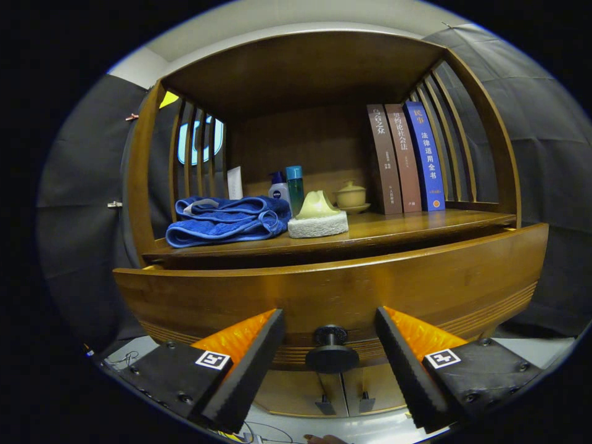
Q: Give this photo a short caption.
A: Gripper at a wooden cabinet drawer
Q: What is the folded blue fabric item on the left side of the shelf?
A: It looks like a blue towel.
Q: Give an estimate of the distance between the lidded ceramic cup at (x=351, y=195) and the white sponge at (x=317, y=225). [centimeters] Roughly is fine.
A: About 23 cm.
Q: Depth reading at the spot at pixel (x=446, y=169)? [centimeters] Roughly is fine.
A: About 31 cm.
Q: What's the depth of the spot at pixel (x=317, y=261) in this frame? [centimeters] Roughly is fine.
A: About 20 cm.
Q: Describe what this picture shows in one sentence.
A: A gripper with two black and orange fingers is in front of a wooden cabinet's drawer, below a shelf holding a blue towel, bottles, a sponge-like block, a lidded cup and three books.
